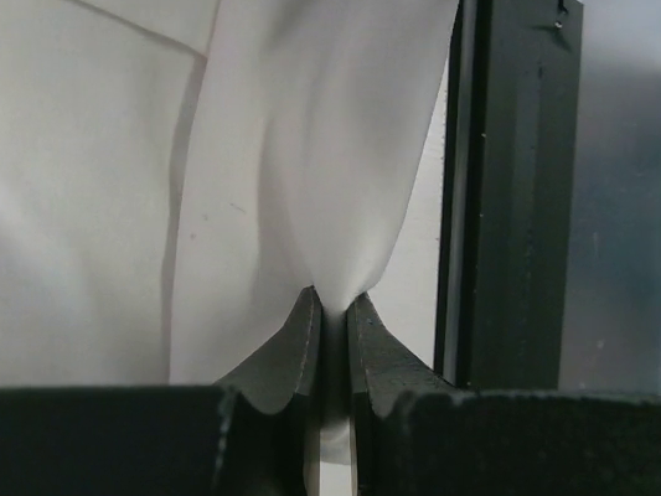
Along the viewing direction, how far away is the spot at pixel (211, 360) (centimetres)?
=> About 16.6 cm
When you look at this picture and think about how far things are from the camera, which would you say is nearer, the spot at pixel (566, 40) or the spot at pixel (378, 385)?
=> The spot at pixel (378, 385)
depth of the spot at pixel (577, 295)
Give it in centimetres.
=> About 40.8 cm
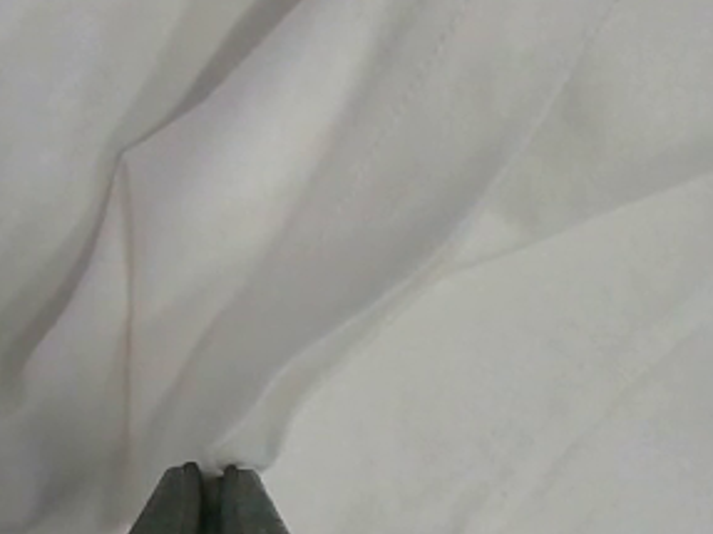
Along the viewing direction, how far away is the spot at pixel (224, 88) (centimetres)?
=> About 16.1 cm
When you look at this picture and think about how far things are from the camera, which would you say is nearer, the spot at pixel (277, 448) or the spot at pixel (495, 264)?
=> The spot at pixel (277, 448)
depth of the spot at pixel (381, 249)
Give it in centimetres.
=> About 16.0 cm
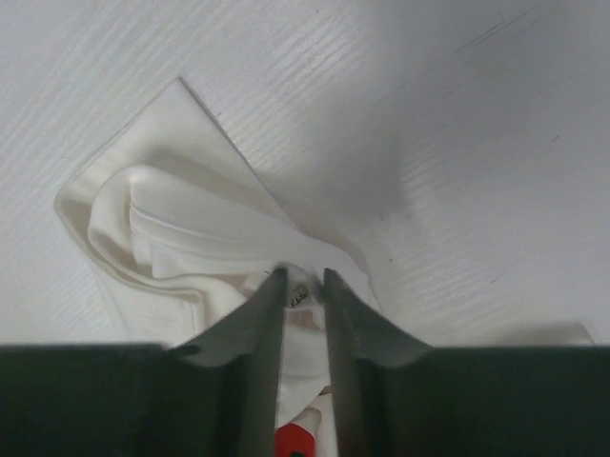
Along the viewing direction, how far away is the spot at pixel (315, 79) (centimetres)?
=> About 15.1 cm
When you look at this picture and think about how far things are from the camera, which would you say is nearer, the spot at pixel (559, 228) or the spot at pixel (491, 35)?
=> The spot at pixel (491, 35)
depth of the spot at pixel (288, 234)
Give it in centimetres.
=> About 16.4 cm
